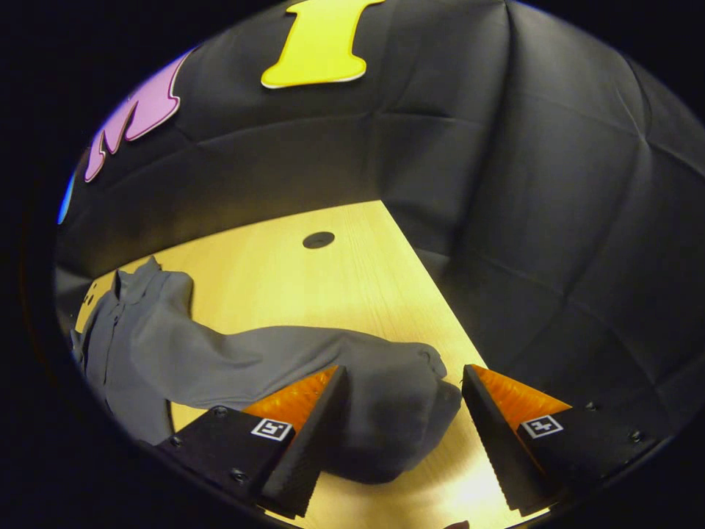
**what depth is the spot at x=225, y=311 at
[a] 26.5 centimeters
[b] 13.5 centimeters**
[a]

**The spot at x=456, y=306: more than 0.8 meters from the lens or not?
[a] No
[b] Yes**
[a]

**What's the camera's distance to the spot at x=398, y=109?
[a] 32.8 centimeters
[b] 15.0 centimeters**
[a]

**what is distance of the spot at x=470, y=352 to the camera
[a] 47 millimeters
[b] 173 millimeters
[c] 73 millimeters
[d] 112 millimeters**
[b]

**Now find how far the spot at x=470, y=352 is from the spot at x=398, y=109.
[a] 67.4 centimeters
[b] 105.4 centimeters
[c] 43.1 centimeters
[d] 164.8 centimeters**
[c]

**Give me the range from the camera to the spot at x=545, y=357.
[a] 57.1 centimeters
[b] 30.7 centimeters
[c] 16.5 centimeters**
[b]

